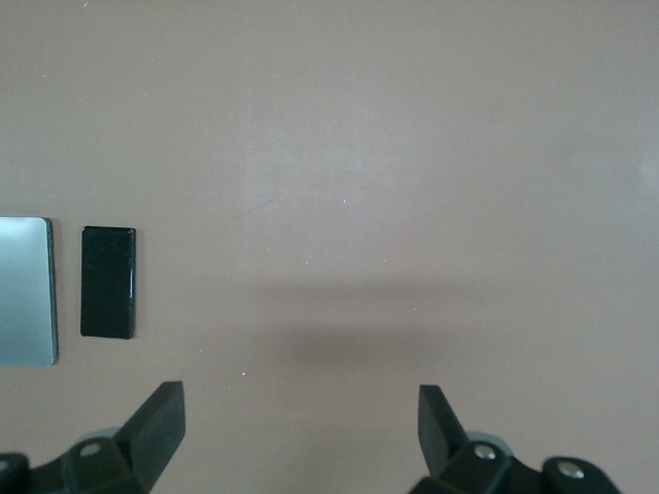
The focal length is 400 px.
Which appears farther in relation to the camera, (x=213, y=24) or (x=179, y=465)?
(x=179, y=465)

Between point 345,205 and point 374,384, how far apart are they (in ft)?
0.850

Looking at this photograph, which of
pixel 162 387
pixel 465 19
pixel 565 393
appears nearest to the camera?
pixel 162 387

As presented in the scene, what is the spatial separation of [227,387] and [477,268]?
0.395m

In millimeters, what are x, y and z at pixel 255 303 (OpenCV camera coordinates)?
(-108, 77, 563)

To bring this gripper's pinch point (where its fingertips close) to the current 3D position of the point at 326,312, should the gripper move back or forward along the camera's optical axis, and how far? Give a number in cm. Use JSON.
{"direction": "forward", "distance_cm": 40.0}

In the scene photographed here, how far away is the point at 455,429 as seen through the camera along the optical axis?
0.380 ft

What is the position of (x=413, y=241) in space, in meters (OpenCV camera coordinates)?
(0.113, -0.010, 0.554)

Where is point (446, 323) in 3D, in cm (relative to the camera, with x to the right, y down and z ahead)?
(16.2, 10.6, 56.3)

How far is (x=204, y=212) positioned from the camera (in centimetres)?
55.3

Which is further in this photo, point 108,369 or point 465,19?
point 108,369

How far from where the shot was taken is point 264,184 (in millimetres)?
549

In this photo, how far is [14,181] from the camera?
0.552 metres

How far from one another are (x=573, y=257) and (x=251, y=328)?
0.463 m

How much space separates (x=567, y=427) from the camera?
57.3 centimetres

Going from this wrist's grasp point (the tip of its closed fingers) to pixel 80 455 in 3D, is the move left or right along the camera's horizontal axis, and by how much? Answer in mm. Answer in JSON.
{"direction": "left", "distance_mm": 55}

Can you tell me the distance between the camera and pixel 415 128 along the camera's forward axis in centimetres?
54.1

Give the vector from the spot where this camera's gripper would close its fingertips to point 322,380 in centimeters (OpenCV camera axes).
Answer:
(-0.3, 13.0, 40.8)

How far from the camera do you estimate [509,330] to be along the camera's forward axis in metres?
0.563

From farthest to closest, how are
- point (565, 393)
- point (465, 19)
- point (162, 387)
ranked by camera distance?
point (565, 393) → point (465, 19) → point (162, 387)

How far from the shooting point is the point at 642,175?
0.543 metres

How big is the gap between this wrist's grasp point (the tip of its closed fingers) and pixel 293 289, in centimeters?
40.0

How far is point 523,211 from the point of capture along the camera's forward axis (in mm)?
549

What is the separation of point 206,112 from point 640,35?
1.941 feet

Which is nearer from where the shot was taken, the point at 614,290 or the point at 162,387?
the point at 162,387

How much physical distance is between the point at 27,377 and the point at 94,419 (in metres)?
0.114

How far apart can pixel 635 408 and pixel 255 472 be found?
22.07 inches
